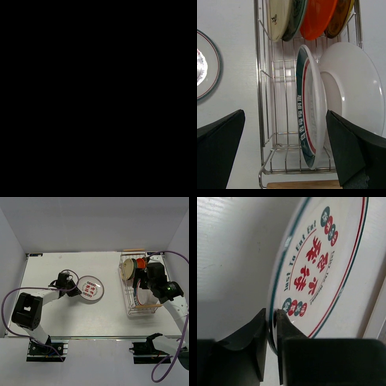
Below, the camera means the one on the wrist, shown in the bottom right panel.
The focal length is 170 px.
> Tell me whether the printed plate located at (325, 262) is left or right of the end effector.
Right
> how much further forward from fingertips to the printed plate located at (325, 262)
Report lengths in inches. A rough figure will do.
Roughly 3 inches
